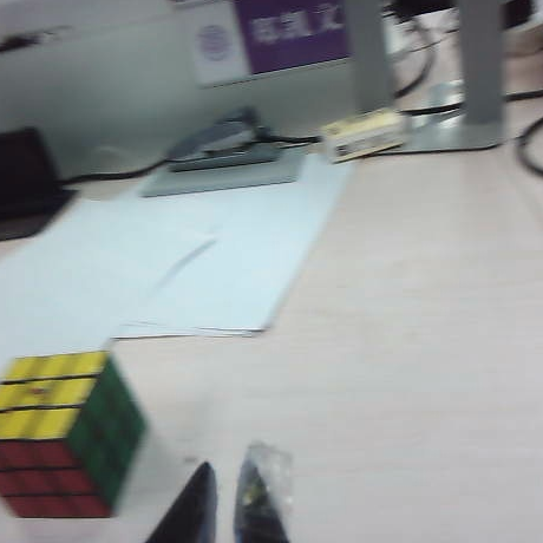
1. Do we move right or left to line up with the cube @ <56, 431>?
Left
2. 41 mm forward along the gripper axis — would that still leave it short of the cube @ <56, 431>? (Y/N)
Y
